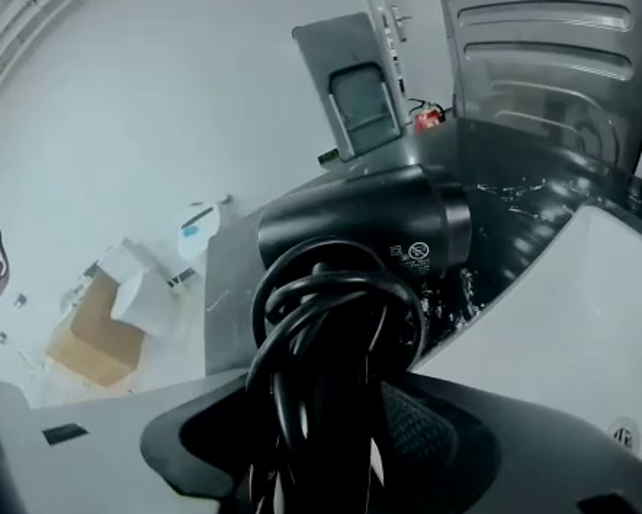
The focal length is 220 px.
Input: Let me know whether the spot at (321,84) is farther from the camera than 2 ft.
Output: yes
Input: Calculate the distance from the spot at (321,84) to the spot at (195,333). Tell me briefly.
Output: Somewhere around 7.2 ft.
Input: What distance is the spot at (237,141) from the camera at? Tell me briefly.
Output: 5.0 ft from the camera.
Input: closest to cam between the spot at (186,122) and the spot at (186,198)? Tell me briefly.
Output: It's the spot at (186,122).
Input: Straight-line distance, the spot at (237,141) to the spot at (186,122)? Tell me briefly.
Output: Approximately 1.3 ft.
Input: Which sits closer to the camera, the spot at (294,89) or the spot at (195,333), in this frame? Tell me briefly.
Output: The spot at (294,89) is nearer the lens.
